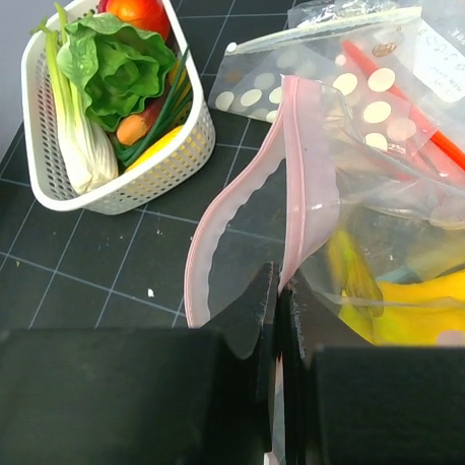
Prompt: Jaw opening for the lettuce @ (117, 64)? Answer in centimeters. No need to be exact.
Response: roughly 10 cm

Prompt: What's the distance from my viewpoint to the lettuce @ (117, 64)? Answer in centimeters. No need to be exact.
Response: roughly 41 cm

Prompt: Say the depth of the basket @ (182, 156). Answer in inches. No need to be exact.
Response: roughly 18 in

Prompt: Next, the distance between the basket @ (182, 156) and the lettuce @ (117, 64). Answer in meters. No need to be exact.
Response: roughly 0.11 m

